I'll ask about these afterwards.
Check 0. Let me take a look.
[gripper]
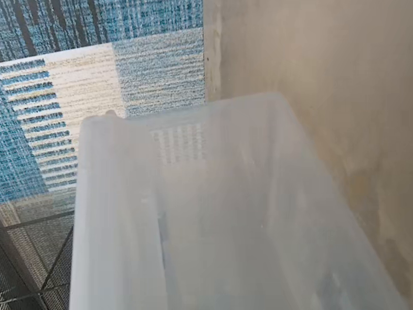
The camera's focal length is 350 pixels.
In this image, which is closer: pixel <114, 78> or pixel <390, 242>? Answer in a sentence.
Pixel <390, 242> is closest.
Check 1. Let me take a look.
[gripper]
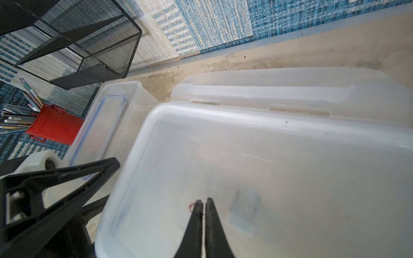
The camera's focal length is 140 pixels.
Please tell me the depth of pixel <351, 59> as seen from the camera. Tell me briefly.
19.7 centimeters, roughly.
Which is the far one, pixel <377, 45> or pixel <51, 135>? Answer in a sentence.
Pixel <51, 135> is further away.
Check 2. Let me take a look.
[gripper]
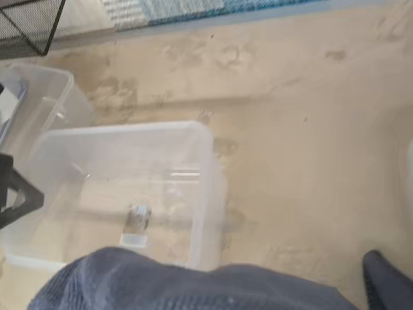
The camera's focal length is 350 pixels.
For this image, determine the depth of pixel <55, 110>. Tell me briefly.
Close to 46.8 centimeters.
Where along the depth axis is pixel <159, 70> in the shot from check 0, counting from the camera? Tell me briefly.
Maybe 47.3 centimeters.
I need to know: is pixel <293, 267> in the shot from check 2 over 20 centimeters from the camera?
yes
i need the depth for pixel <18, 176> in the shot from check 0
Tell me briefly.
About 52.0 centimeters.
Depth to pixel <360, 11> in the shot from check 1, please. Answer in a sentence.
I'd estimate 23.4 centimeters.
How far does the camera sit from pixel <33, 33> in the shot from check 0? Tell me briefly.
Roughly 40.0 centimeters from the viewpoint.
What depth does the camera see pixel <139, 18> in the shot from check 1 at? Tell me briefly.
About 35.3 centimeters.
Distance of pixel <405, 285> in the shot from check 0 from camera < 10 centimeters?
no
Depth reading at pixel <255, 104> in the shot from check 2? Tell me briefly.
48.1 centimeters or so.
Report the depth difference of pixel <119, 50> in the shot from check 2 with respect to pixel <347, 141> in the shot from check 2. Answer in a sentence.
Pixel <119, 50> in the shot from check 2 is 19.3 centimeters farther back.
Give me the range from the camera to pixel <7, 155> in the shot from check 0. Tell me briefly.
49.3 centimeters from the camera.
